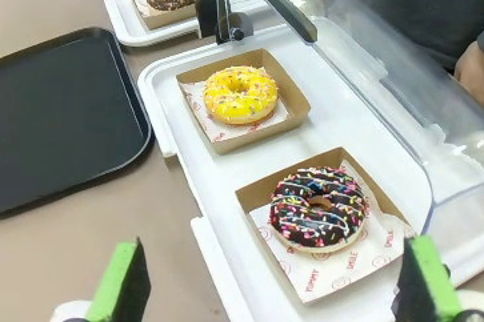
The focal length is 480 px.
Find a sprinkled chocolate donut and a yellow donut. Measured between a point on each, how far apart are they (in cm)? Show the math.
Sprinkled chocolate donut: at (318, 209), depth ≈ 44.5 cm
Yellow donut: at (242, 96), depth ≈ 57.9 cm
Offset across the image ≈ 13.2 cm
Depth offset = 57.9 - 44.5 = 13.4 cm
Total distance = √(offset across the image² + depth offset²) = √(13.2² + 13.4²) = 18.8 cm
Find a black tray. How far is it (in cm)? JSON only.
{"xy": [58, 123], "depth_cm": 62.4}
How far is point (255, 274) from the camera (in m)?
0.429
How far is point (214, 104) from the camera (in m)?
0.580
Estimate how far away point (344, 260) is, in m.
0.432
